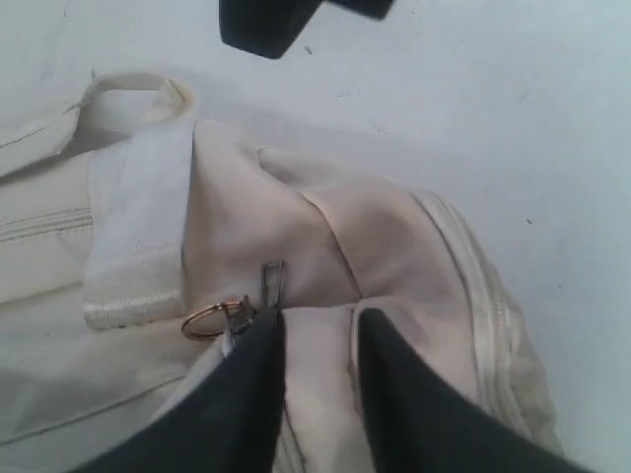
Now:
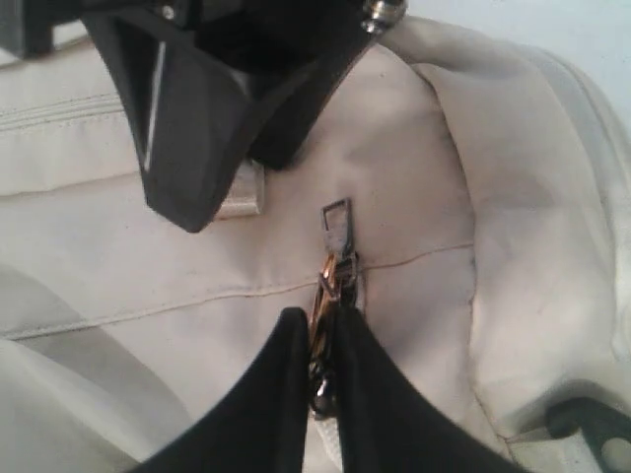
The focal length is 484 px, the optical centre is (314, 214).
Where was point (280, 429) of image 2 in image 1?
on the gripper
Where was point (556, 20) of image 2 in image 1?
[432, 138]
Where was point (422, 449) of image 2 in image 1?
on the gripper
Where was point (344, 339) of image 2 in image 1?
on the gripper
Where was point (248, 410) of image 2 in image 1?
on the gripper
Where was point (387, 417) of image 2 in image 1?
on the gripper
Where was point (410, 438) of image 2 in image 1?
on the gripper
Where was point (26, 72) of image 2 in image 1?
out of view
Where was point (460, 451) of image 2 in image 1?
on the gripper
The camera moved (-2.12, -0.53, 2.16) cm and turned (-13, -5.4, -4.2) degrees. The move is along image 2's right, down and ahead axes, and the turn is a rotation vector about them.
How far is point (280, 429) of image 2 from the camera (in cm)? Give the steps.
Match in image 1: it moves with the camera, so can't triangulate
Depth by eye ~ 7.2 cm
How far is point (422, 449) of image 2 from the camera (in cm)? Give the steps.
Match in image 1: it moves with the camera, so can't triangulate
Depth by eye ~ 6.3 cm
